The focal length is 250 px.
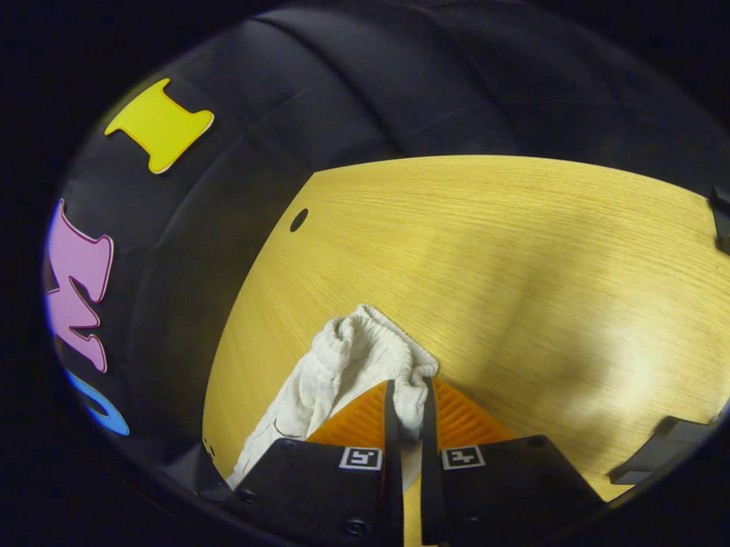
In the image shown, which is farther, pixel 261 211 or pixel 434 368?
pixel 261 211

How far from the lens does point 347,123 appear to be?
472 millimetres

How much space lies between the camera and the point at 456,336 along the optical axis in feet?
0.447

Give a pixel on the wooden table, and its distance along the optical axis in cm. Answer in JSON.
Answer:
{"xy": [528, 259], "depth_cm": 12.4}

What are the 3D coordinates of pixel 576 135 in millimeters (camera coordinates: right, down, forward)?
(371, -306, 249)

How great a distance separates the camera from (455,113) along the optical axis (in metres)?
0.385

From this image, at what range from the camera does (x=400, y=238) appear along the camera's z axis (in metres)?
0.217

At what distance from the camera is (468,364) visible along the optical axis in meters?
0.123

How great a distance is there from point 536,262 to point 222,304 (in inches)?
23.31

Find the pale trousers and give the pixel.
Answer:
(346, 365)

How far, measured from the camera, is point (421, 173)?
24.9 centimetres

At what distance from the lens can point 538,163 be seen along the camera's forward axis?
0.475 feet

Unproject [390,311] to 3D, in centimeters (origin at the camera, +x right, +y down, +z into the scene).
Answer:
(1.9, 3.3, 18.3)

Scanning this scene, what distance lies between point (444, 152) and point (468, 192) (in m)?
0.402

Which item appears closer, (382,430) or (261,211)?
(382,430)

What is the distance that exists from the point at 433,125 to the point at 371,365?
0.542 m

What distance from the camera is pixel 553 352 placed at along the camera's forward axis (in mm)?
91

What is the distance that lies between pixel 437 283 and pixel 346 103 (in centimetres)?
53.4

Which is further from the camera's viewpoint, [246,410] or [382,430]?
[246,410]
